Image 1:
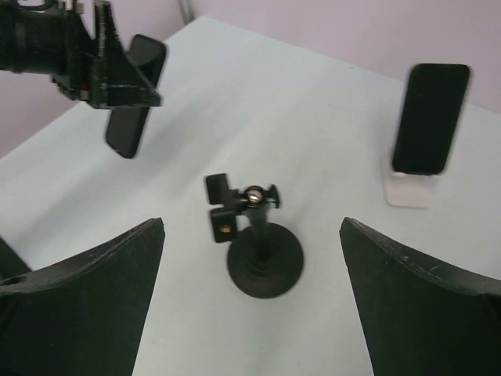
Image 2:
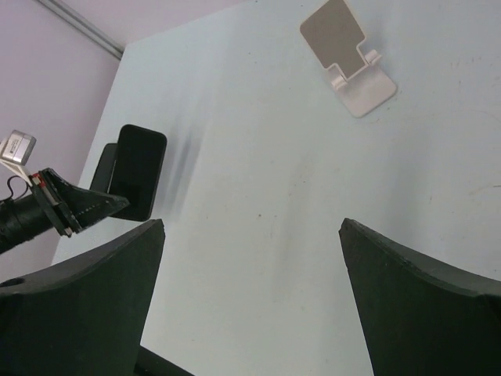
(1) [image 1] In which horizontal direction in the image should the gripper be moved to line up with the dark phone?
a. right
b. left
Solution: a.
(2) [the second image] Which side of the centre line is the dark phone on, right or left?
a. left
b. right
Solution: a.
